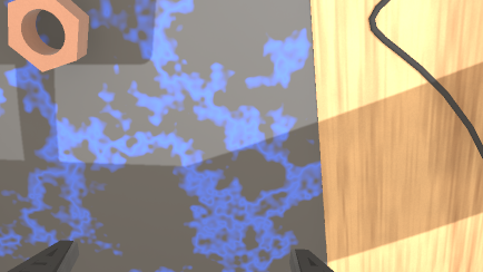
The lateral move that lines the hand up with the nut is 8.2 cm to the left.
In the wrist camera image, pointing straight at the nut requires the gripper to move up.
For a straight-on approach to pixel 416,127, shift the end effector 12.0 cm to the right and 0.4 cm up.
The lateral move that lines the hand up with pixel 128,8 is 3.5 cm to the left.
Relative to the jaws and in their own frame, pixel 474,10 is 13.4 cm to the right, 6.4 cm up and 11.0 cm forward.
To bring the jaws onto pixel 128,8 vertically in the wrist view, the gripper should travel 6.5 cm up.
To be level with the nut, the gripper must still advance 10.0 cm.
